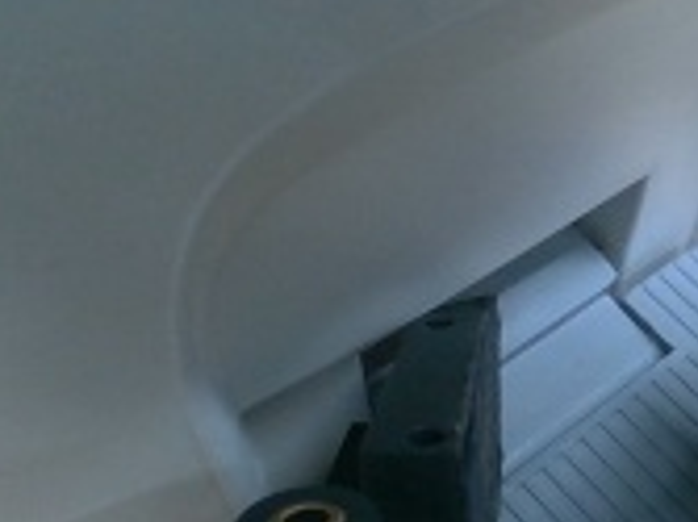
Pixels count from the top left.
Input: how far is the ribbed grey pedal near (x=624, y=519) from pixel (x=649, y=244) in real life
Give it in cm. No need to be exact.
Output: 3 cm
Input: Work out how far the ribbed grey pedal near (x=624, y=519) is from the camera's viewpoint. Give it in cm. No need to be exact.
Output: 9 cm
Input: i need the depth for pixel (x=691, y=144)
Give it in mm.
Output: 90 mm
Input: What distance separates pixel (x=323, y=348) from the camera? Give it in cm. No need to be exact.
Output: 8 cm
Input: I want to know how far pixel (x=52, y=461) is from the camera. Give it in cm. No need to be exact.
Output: 8 cm
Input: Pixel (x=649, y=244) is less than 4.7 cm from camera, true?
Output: No
